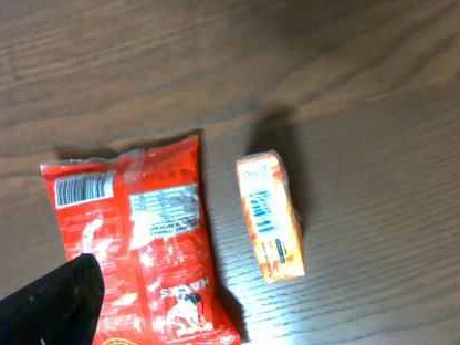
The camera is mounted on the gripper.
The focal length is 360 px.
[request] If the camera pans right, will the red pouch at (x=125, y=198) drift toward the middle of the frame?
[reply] no
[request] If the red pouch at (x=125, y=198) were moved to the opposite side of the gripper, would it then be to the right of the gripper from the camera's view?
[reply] yes
